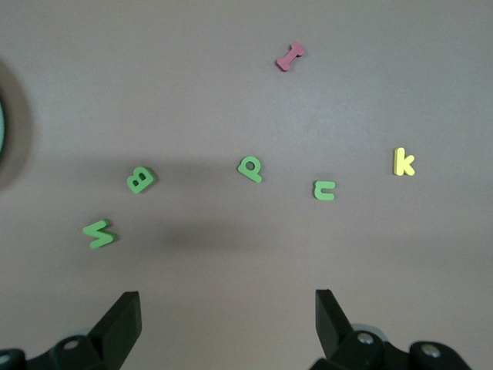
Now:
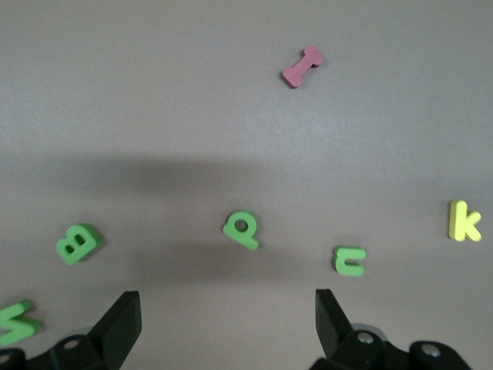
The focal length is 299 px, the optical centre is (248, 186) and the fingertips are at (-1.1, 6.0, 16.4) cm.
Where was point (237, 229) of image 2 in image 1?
[247, 168]
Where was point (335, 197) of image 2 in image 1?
[314, 146]
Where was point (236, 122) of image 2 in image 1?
[246, 96]
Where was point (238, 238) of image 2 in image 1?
[248, 174]
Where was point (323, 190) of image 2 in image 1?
[305, 142]
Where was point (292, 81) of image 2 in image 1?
[283, 66]
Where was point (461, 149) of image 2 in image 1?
[401, 112]
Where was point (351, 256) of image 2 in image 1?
[325, 186]
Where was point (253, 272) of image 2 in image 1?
[259, 199]
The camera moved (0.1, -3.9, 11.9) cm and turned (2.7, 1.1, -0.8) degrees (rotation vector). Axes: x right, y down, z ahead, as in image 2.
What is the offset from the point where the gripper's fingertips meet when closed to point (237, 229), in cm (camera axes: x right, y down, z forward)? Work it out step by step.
Match in image 1: (247, 168)
Lens distortion: small
Without the rotation = (247, 168) rotated by (-2.7, -1.1, 0.8) degrees = (241, 182)
Parallax in y = 182 - 229 = -47 px
Pixels from centre = 182 - 186 = -4 px
Depth = (focal length × move down - pixels from centre × move ahead) / parallax = (299 × (-3.9) - (-4) × 11.9) / (-47) = (-1166.1 - (-47.6)) / (-47) = -1118.5 / (-47) = 23.8 cm
Right of the camera = (x - centre x) × depth / focal length = (237 - 248) × 23.8 / 299 = -0.9 cm
Down from the camera = (y - centre y) × depth / focal length = (229 - 186) × 23.8 / 299 = 3.4 cm
From the fingertips = (right, down, depth) - fingertips = (-0.9, 3.4, 23.8) - (-1.1, 6.0, 16.4) = (0.2, -2.6, 7.4) cm
Between the fingers? no
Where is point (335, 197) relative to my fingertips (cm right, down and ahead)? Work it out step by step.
Match in image 1: (314, 146)
Lens distortion: small
Without the rotation = (314, 146) rotated by (-2.7, -1.1, 0.8) degrees = (308, 161)
Parallax in y = 161 - 197 = -36 px
Pixels from centre = 161 - 186 = -25 px
Depth = (focal length × move down - pixels from centre × move ahead) / parallax = (299 × (-3.9) - (-25) × 11.9) / (-36) = (-1166.1 - (-297.5)) / (-36) = -868.6 / (-36) = 24.1 cm
Right of the camera = (x - centre x) × depth / focal length = (335 - 248) × 24.1 / 299 = 7.0 cm
Down from the camera = (y - centre y) × depth / focal length = (197 - 186) × 24.1 / 299 = 0.9 cm
From the fingertips = (right, down, depth) - fingertips = (7.0, 0.9, 24.1) - (-1.1, 6.0, 16.4) = (8.1, -5.1, 7.7) cm
Between the fingers? no
